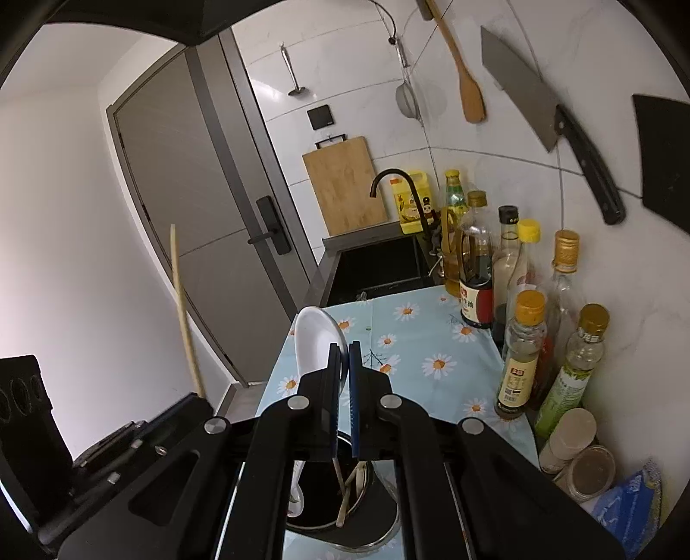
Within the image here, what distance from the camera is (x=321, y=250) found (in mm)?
1186

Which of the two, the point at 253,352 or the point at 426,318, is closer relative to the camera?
the point at 426,318

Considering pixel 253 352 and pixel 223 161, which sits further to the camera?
pixel 253 352

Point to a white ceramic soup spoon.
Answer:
(317, 340)

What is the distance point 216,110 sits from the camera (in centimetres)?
89.5

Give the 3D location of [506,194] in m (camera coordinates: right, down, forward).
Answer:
(0.292, -0.163, 0.385)

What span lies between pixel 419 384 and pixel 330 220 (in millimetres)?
815

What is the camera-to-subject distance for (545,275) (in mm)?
277

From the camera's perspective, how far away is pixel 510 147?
0.308m

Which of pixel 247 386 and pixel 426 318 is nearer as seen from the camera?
pixel 426 318

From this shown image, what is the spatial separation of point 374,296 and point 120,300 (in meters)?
1.318

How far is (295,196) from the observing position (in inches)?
42.07

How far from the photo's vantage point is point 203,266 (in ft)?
4.331

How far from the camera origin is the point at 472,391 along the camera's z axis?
36.3 centimetres

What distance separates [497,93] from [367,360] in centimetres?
53.4

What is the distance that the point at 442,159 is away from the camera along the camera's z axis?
766 mm

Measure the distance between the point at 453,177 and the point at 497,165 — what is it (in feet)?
0.611

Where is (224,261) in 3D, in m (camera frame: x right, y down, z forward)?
(-0.617, -0.128, 1.290)
